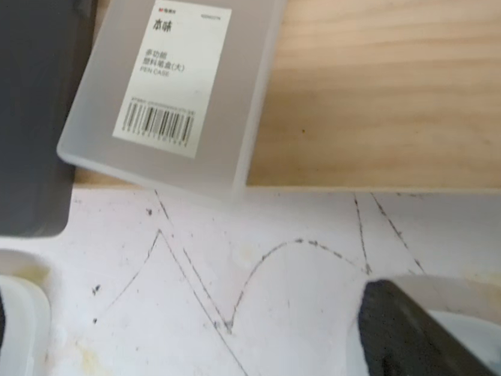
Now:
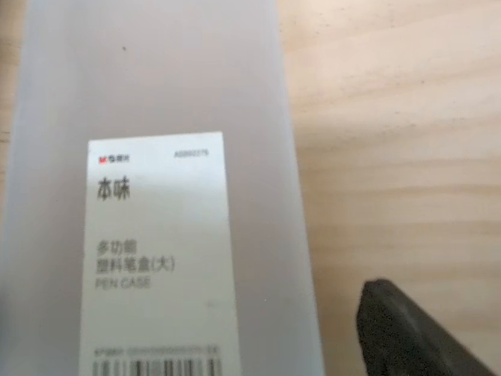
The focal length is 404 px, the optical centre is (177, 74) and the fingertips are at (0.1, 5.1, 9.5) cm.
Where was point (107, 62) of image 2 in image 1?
out of view
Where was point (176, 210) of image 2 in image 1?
[193, 43]
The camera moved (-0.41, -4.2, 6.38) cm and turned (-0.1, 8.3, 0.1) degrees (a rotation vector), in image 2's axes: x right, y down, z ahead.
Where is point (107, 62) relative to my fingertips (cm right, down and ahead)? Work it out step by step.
Match in image 1: out of view, so can't triangulate
Estimated depth ~ 10.6 cm
Right of the camera = (x - centre x) * depth / focal length = (107 - 177) * 10.6 / 404 = -1.8 cm
Down from the camera = (y - centre y) * depth / focal length = (62 - 74) * 10.6 / 404 = -0.3 cm
Offset = (right, down, depth) - fingertips = (-1.8, -0.3, 10.6) - (0.1, 5.1, 9.5) = (-1.9, -5.4, 1.1) cm
Is that point where the fingertips would close? no
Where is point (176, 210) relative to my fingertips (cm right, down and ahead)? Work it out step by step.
Match in image 1: (193, 43)
Lens distortion: small
Without the rotation = (193, 43) rotated by (0.1, -8.3, -0.1) degrees = (134, 42)
Shift in y = 42 - 210 = -168 px
Pixels from centre = 42 - 74 = -32 px
Depth = (focal length * move down - pixels from centre * move ahead) / shift = (404 * (-4.2) - (-32) * 6.38) / (-168) = (-1696.8 - (-204.16)) / (-168) = -1492.64 / (-168) = 8.9 cm
Right of the camera ~ 0.0 cm
Down from the camera ~ 2.8 cm
Offset = (right, down, depth) - fingertips = (0.0, 2.8, 8.9) - (0.1, 5.1, 9.5) = (-0.1, -2.3, -0.6) cm
Is that point where the fingertips would close? no
